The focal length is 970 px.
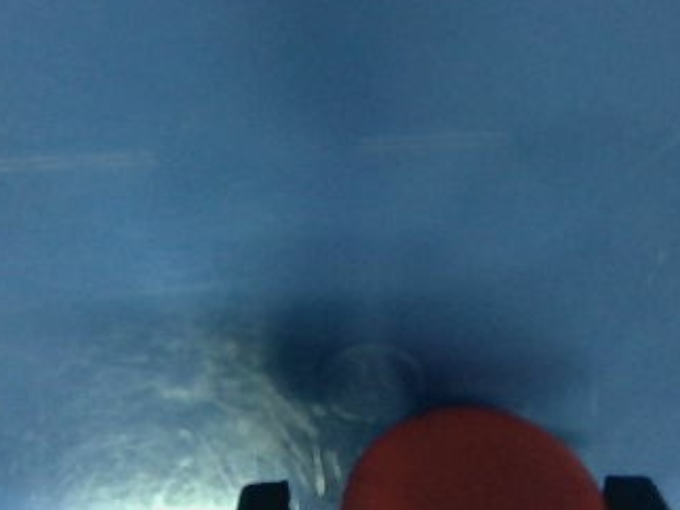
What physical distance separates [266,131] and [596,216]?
0.152ft

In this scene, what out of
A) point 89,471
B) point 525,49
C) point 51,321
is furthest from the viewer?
point 89,471

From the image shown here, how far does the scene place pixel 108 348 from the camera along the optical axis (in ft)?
0.50

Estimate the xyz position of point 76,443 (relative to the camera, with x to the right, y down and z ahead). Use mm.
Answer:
(-44, 31, 167)

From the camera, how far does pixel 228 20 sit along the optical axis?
118 mm

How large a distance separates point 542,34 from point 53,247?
0.240ft

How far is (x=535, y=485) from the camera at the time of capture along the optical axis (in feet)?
0.47

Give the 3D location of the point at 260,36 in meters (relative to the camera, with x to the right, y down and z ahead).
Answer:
(-0.010, -0.027, 0.119)

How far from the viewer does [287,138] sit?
0.13 m

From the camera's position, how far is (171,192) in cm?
13.3

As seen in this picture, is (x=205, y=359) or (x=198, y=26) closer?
(x=198, y=26)

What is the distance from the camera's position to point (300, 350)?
0.15m

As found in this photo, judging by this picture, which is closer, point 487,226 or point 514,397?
point 487,226

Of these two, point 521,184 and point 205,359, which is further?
point 205,359

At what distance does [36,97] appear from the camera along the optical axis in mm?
126

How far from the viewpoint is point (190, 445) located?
167 millimetres

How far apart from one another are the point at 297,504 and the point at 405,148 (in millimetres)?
77

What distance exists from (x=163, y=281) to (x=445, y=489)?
0.05 metres

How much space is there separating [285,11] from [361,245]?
0.04m

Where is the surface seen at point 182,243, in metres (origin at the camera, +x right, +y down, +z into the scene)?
(-0.022, -0.002, 0.138)

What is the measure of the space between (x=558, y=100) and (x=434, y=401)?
57 mm

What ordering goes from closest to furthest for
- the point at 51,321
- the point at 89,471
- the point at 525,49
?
the point at 525,49
the point at 51,321
the point at 89,471

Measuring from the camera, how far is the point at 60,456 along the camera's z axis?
16.9 cm
